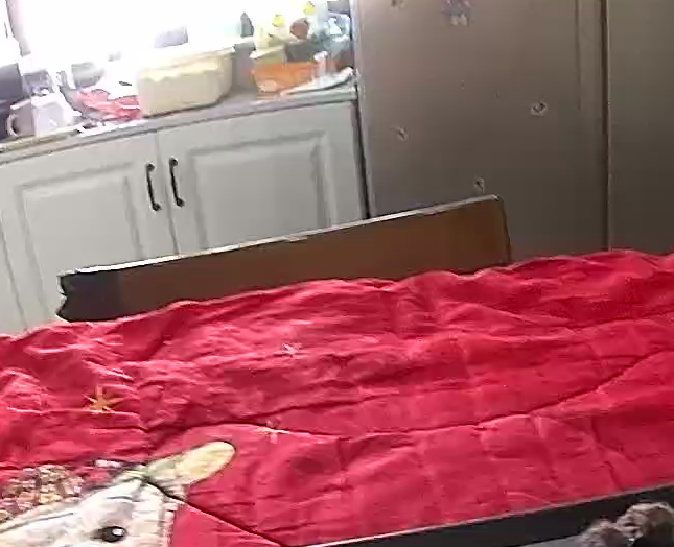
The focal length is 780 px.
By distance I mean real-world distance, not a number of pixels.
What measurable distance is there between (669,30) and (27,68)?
161.5 cm

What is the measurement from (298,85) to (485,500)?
161.1 cm

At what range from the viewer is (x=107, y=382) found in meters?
0.513

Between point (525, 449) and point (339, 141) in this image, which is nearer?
point (525, 449)

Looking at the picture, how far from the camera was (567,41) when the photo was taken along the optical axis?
1336 mm

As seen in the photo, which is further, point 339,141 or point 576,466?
point 339,141

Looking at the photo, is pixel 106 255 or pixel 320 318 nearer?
pixel 320 318

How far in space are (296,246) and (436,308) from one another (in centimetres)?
26.6

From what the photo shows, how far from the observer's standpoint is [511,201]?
4.685ft

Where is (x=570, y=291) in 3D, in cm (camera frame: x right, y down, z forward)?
(17.2, 1.2, 56.0)

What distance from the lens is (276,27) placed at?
189.9cm

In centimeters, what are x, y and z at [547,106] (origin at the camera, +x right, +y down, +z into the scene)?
(37.2, -31.3, 137.4)

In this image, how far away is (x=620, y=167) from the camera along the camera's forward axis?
4.604 feet

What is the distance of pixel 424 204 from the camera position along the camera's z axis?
143.3 centimetres

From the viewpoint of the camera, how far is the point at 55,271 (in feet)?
6.059

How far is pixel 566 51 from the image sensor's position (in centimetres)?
134.2

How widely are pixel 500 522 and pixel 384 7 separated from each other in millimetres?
1186

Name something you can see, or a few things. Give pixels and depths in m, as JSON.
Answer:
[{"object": "shallow black-rimmed tray", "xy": [509, 533], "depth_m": 0.281}, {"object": "red quilt", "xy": [457, 361], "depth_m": 0.478}]
